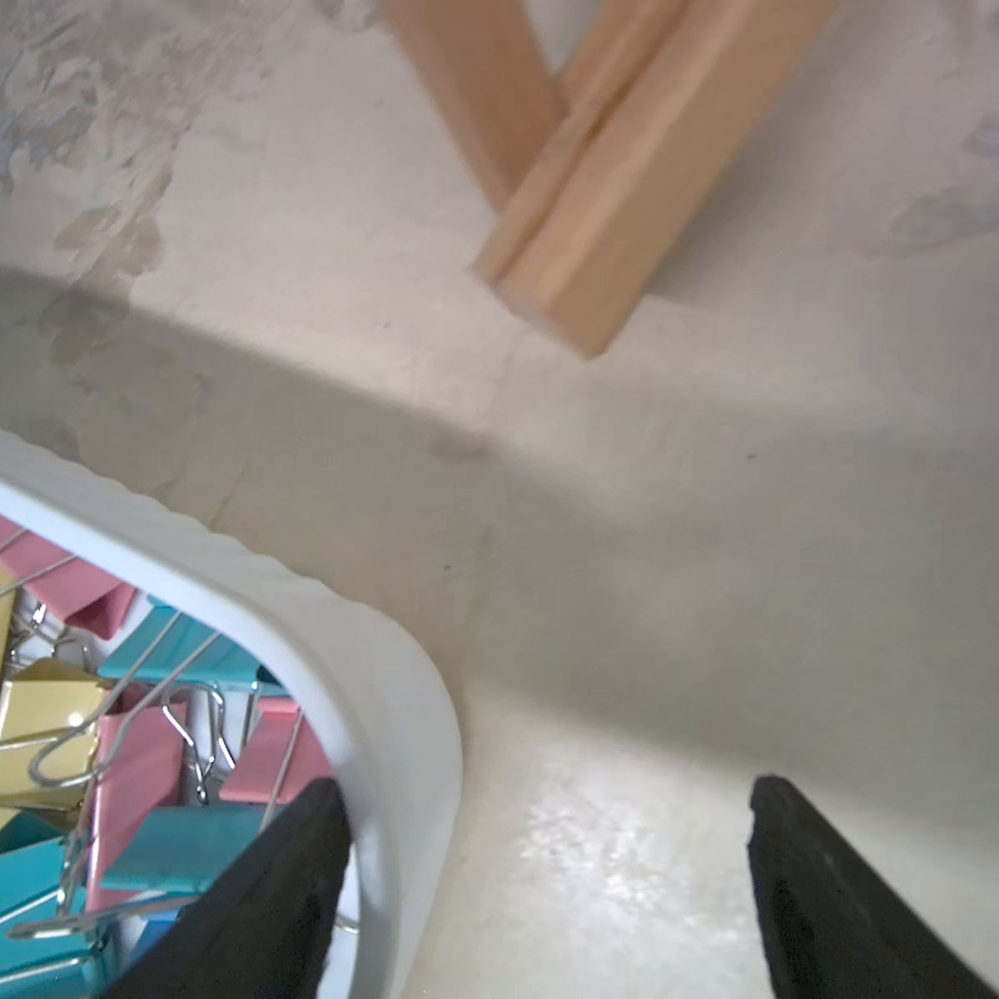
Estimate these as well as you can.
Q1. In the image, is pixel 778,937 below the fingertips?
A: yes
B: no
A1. A

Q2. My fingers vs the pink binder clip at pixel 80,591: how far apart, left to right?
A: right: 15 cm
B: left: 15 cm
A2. B

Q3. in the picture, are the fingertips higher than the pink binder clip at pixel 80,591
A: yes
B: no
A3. B

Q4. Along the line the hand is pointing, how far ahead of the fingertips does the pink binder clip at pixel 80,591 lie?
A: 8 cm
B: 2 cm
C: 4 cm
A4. A

